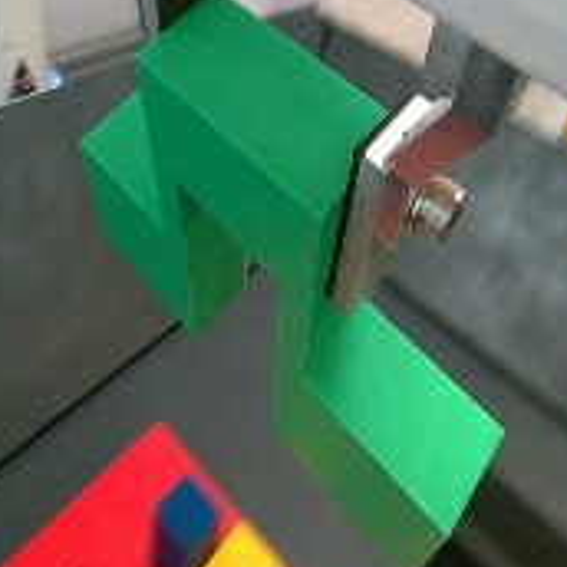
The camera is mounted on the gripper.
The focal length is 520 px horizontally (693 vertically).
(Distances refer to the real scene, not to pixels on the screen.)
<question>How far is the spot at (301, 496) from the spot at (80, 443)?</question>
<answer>Approximately 0.197 meters</answer>
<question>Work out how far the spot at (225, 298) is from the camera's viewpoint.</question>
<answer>Approximately 0.214 meters</answer>
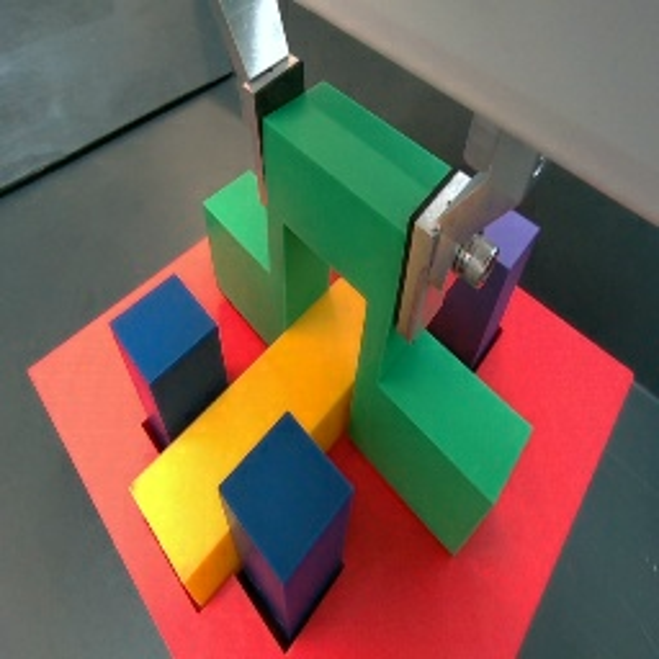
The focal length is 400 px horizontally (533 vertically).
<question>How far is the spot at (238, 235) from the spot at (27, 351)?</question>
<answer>Approximately 0.199 meters</answer>
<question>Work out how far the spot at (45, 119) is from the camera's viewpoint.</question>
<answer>Approximately 0.372 meters</answer>
